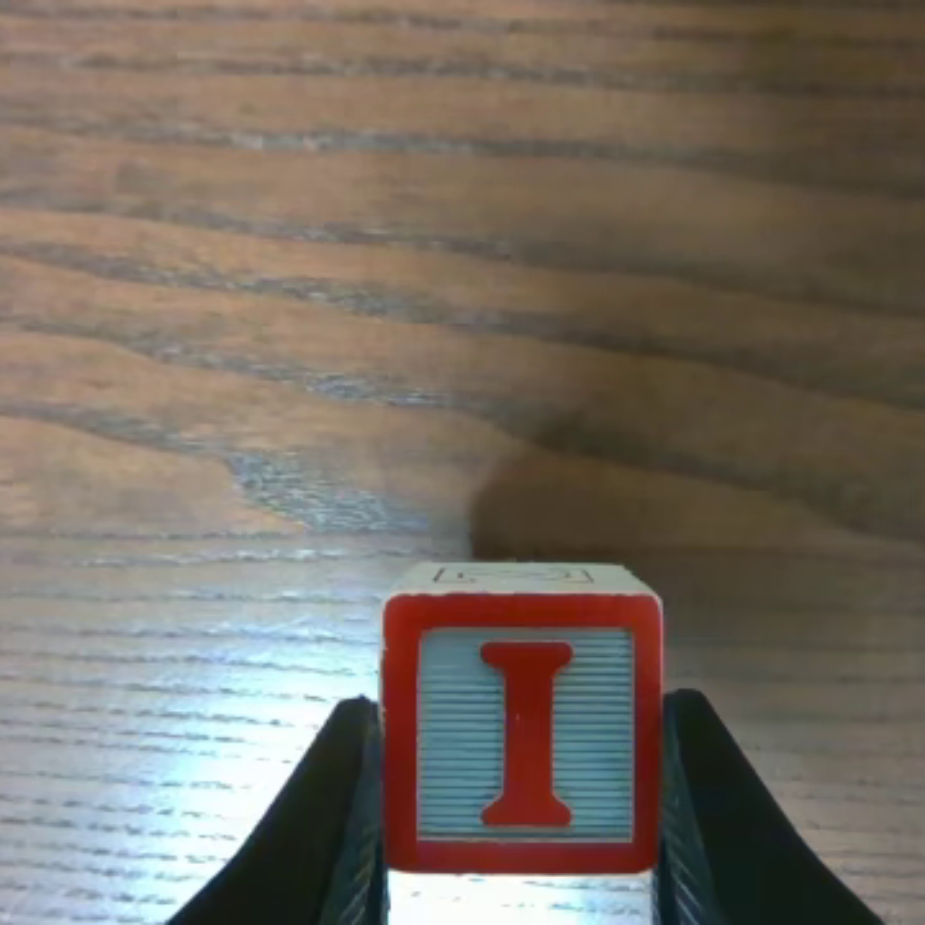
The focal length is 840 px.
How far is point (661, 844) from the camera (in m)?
0.086
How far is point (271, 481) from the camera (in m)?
0.135
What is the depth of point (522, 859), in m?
0.085
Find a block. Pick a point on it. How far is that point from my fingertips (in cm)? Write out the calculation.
Where the fingertips would meet: pixel (504, 765), depth ≈ 9.5 cm
Block: pixel (522, 643), depth ≈ 8.5 cm
Forward = object depth − fingertip depth = 8.5 − 9.5 = -1.0 cm
Right of the fingertips ≈ 0.2 cm
Down from the fingertips ≈ -1.6 cm
Total distance = √(forward² + right² + down²) = √((-1.0)² + 0.2² + (-1.6)²) = 1.9 cm
